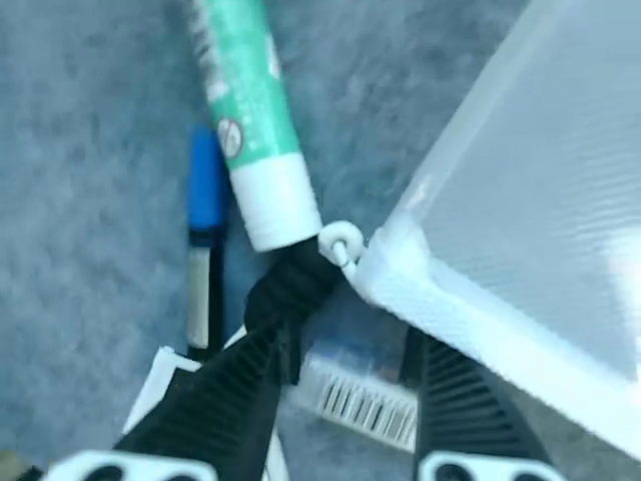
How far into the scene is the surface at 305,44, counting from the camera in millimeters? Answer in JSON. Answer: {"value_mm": 122}
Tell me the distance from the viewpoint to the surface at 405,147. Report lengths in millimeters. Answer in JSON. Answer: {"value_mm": 122}
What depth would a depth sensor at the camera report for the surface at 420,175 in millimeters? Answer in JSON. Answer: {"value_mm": 123}
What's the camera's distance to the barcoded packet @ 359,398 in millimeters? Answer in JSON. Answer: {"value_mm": 119}
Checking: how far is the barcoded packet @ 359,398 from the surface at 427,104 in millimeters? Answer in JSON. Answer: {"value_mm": 79}
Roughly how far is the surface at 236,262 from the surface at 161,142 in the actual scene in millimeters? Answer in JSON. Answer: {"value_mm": 42}
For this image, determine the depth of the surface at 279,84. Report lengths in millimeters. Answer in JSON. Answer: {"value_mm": 123}
